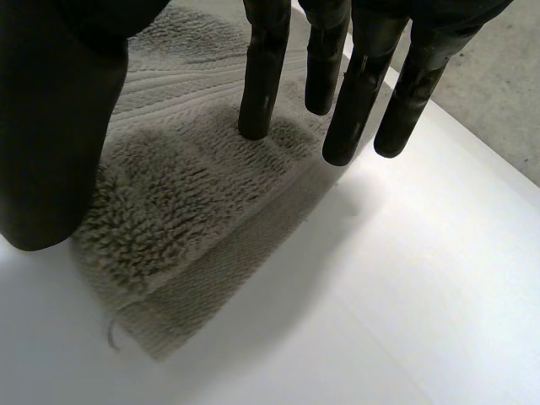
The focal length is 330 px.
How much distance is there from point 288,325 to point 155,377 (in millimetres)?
47

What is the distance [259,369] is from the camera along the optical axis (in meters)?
0.102

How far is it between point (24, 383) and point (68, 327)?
0.57 inches

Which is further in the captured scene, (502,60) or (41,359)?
(502,60)

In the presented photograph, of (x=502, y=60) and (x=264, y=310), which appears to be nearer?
(x=264, y=310)

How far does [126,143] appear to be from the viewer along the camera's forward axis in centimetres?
13.1

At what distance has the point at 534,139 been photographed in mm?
500

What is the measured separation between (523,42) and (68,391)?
641mm

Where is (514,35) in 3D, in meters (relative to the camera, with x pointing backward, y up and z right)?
(-0.483, 0.241, 0.362)

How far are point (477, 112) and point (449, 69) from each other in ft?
0.275

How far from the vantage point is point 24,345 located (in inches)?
3.10

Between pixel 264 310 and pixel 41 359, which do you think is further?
pixel 264 310

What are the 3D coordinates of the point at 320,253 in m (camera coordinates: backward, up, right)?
(-0.145, -0.023, 0.023)

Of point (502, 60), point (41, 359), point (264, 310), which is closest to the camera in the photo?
point (41, 359)

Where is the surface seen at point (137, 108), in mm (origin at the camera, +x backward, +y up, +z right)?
(-146, 40, -57)

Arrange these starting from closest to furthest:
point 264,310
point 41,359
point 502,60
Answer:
1. point 41,359
2. point 264,310
3. point 502,60

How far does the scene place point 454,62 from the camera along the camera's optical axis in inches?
21.04

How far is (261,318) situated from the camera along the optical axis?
113mm

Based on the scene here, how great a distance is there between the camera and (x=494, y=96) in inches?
20.26

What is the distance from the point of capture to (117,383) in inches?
3.26

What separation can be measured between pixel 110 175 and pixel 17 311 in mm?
51

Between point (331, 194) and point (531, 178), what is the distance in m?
0.507

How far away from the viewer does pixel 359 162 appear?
0.211 meters
